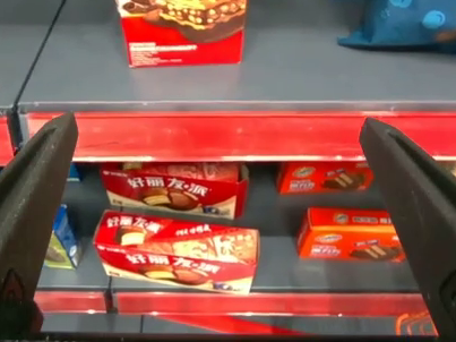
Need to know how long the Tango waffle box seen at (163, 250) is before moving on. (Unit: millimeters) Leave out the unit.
231
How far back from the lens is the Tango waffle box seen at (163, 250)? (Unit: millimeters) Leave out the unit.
523
